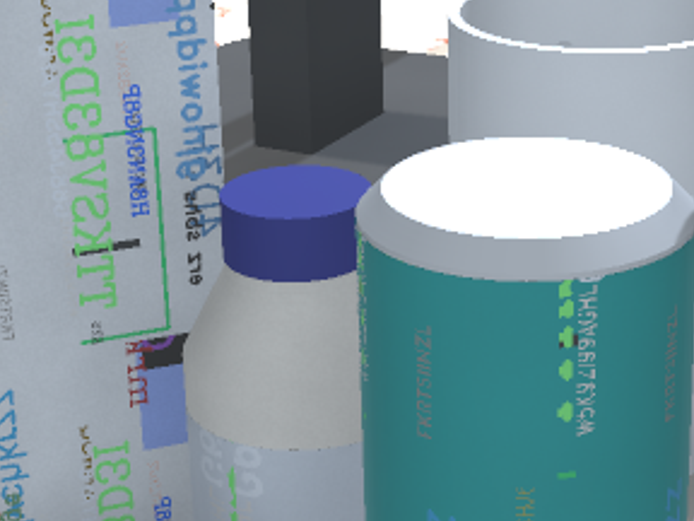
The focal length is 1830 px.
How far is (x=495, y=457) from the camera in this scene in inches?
10.75

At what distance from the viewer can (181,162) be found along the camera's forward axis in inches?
15.51

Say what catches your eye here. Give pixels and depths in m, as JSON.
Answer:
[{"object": "box", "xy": [1, 215], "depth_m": 0.384}, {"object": "bottle", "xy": [285, 418], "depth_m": 0.350}]

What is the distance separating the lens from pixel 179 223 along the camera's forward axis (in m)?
0.399

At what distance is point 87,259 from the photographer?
395 mm

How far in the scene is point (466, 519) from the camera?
0.915 feet
